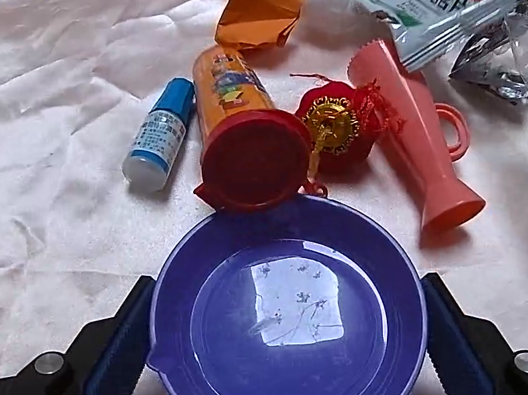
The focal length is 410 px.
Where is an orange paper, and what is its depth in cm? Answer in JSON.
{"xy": [262, 12], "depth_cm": 21.4}
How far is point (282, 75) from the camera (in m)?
0.21
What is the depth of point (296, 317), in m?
0.12
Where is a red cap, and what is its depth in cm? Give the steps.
Location: (254, 159)
Endpoints: (202, 152), (307, 168)
Span in pixels = √((307 - 202)² + (168 - 152)²) = 106 px
Actual span ≈ 3.0 cm
Depth = focal length × actual span / span in pixels = 410 × 3.0 / 106 = 11.6 cm
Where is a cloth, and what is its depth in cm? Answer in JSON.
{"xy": [2, 231], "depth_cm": 14.4}
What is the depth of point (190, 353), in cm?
10.9
